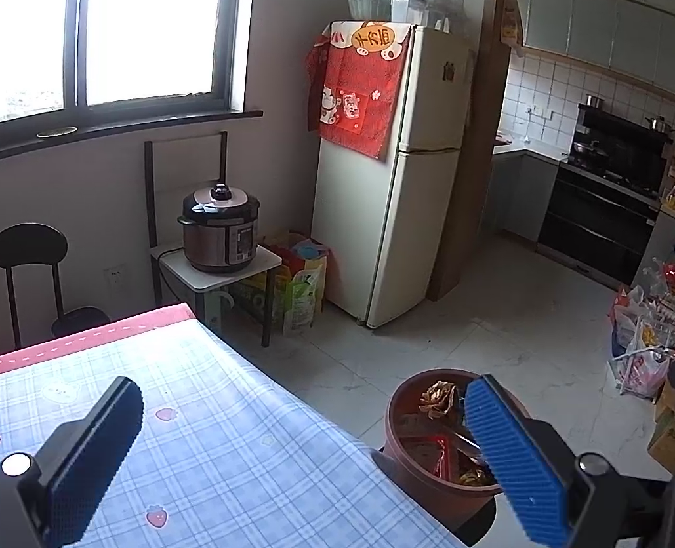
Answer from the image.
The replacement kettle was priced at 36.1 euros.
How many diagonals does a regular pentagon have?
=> A regular pentagon has five diagonals.
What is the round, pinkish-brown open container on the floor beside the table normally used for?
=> Holding rubbish
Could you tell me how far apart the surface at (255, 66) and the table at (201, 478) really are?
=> 159 cm
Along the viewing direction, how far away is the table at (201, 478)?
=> 42 cm
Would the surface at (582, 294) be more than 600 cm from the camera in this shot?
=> no
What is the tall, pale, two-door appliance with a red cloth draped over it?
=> A refrigerator
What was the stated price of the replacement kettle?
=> The replacement kettle was priced at 36.1 euros.
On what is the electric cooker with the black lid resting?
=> On a chair
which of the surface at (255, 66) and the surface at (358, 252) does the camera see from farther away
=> the surface at (358, 252)
